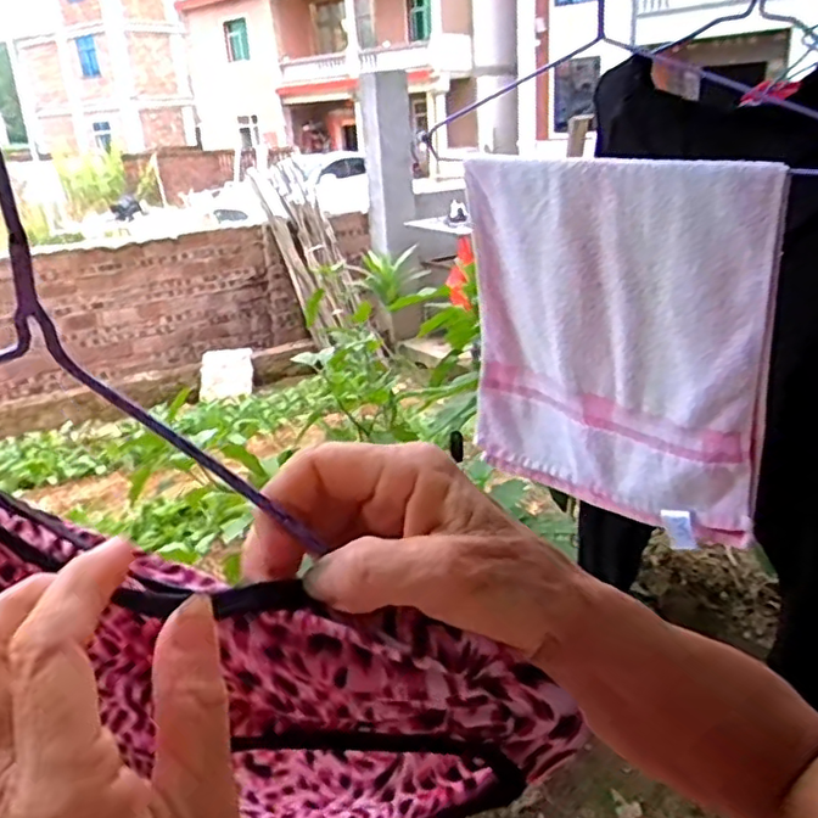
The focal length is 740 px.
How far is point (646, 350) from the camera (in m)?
0.72
